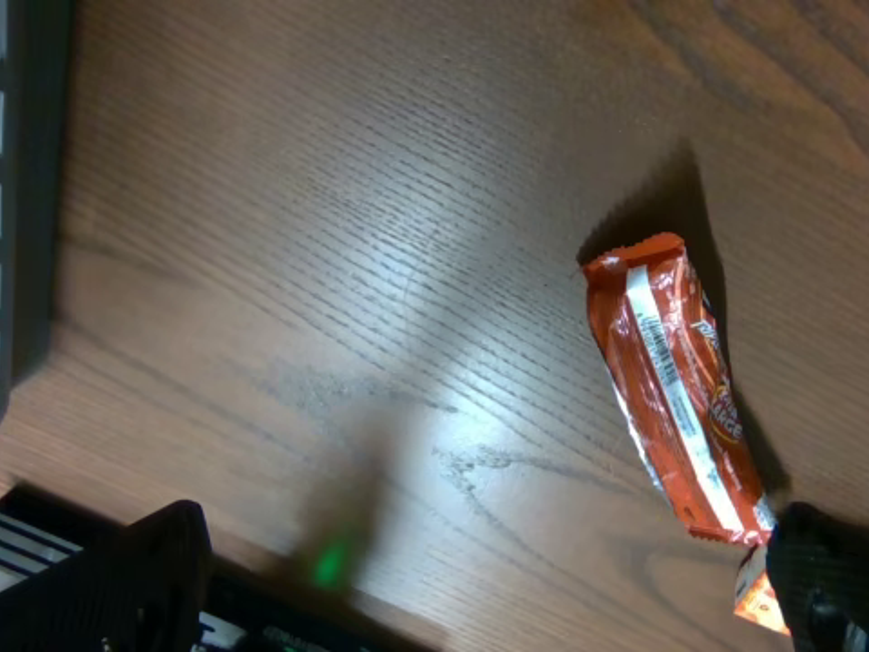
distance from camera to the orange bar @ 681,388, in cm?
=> about 24.6 centimetres
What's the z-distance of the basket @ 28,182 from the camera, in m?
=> about 0.252 metres
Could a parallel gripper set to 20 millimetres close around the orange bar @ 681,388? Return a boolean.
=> false
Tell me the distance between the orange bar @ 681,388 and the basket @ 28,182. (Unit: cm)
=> about 29.4 centimetres
